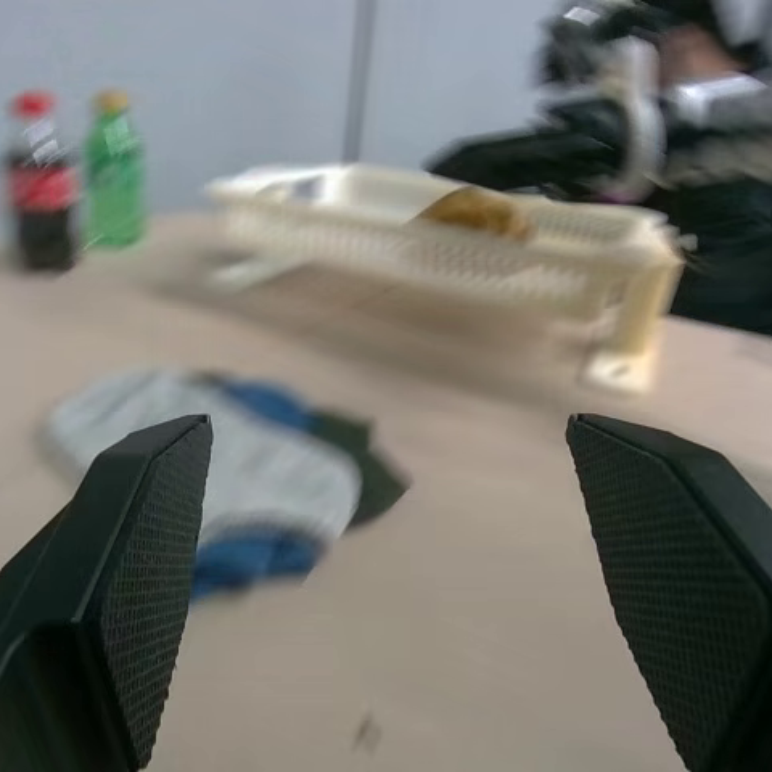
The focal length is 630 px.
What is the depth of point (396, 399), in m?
0.427
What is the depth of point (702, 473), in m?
0.072
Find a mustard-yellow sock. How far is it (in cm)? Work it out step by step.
Pixel: (475, 209)
Edges: (435, 201), (528, 220)
Apparent size = √((528 - 435)² + (220 - 201)²) = 95 px
Actual size ≈ 6.6 cm
Distance = focal length × actual size / apparent size = 630 × 6.6 / 95 = 43.8 cm
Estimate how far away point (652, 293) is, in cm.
46.3
